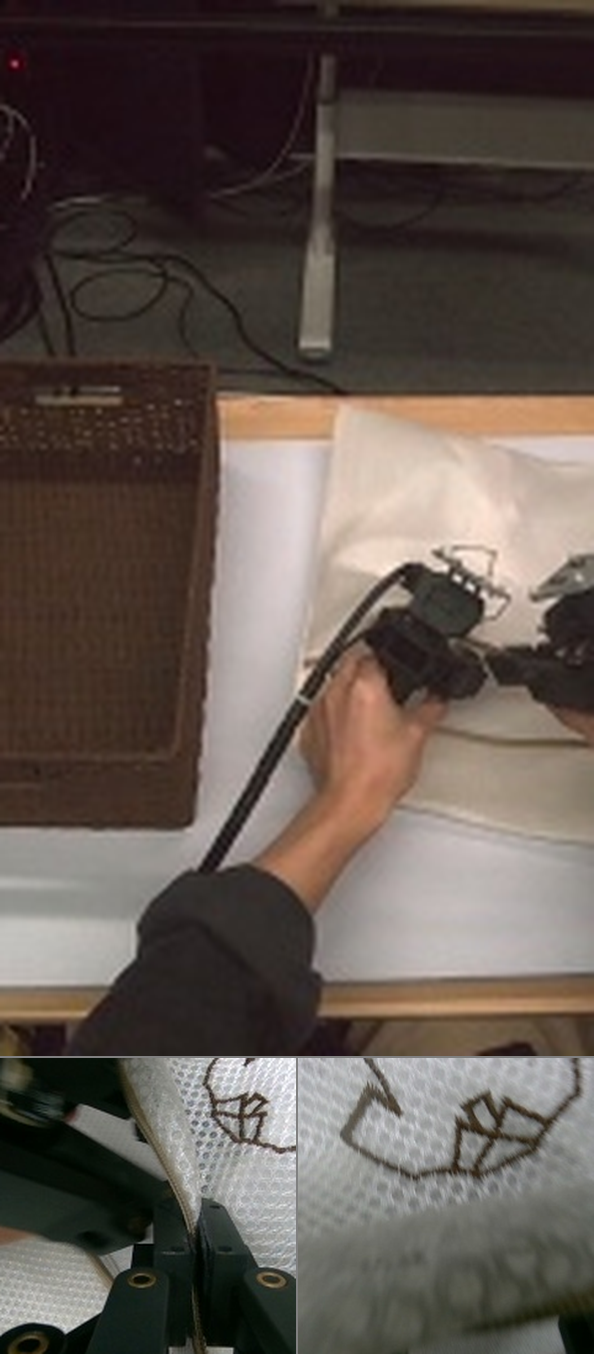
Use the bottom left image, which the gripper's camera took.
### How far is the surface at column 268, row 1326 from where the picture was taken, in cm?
5.9 centimeters

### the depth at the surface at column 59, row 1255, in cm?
15.4 centimeters

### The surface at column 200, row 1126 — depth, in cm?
15.8 centimeters

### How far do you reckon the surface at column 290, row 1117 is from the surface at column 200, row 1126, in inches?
1.6 inches

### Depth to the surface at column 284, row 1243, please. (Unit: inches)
5.0 inches

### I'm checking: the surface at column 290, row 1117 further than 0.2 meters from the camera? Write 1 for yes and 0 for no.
0

